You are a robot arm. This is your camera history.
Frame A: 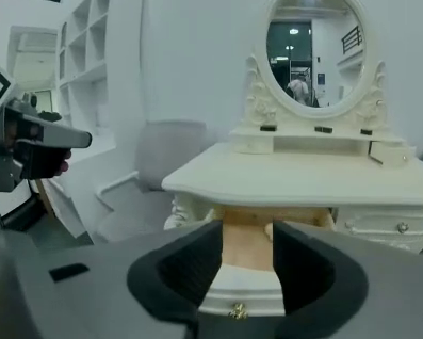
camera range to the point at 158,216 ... 87 centimetres
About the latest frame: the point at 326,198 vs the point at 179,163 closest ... the point at 326,198
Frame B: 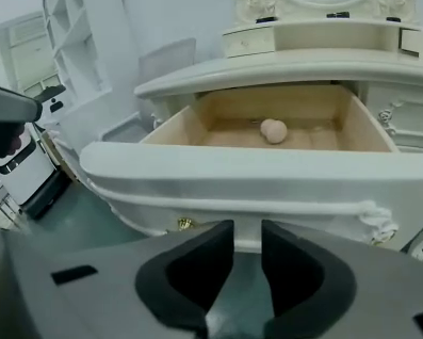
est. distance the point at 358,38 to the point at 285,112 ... 39 centimetres
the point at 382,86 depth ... 14 centimetres
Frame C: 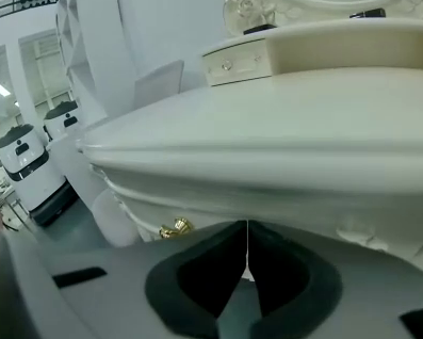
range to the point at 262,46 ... 25 centimetres
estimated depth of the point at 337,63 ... 22 centimetres
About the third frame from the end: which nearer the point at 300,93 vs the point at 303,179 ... the point at 303,179
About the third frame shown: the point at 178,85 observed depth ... 56 centimetres
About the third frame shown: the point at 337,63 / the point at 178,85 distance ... 52 centimetres
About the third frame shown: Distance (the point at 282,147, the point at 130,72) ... 108 centimetres
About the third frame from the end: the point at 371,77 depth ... 39 centimetres
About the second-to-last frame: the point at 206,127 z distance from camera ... 37 centimetres
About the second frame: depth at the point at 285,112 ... 31 centimetres
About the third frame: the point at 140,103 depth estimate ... 78 centimetres
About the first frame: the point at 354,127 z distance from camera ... 50 centimetres
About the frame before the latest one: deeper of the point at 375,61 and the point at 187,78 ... the point at 187,78
